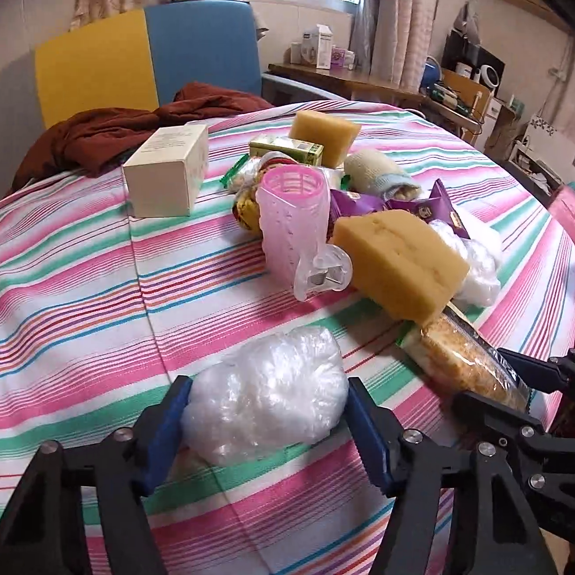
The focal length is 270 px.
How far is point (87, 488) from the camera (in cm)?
8.8
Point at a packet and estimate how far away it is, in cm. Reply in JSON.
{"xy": [469, 362], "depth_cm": 11.3}
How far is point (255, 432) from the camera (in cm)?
8.9
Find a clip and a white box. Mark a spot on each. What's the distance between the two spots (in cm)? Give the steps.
Clip: pixel (335, 262), depth ~ 12.2 cm
White box: pixel (167, 175), depth ~ 17.5 cm
Offset in the image plane ~ 13.0 cm
Depth offset = 17.5 - 12.2 = 5.3 cm
Straight-line distance = sqrt(offset in the image plane**2 + depth offset**2) = sqrt(13.0**2 + 5.3**2) = 14.0 cm
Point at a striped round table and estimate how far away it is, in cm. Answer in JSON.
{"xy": [69, 309], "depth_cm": 14.5}
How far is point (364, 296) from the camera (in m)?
0.162
